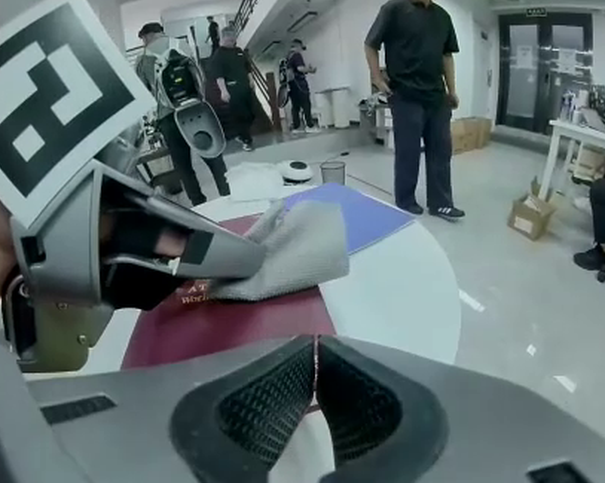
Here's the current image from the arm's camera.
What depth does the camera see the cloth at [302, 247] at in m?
About 0.172 metres from the camera.
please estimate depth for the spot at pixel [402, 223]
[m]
0.309 metres, roughly.
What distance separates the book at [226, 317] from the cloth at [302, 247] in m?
Roughly 0.078 metres.
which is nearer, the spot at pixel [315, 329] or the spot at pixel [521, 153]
The spot at pixel [315, 329] is nearer.
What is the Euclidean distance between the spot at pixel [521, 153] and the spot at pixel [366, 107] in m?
That's roughly 2.483 metres.
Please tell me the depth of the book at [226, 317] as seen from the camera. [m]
Looks like 0.162 metres.
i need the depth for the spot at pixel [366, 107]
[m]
I'd estimate 2.936 metres.
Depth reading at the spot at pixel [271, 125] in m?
Its depth is about 4.532 metres.
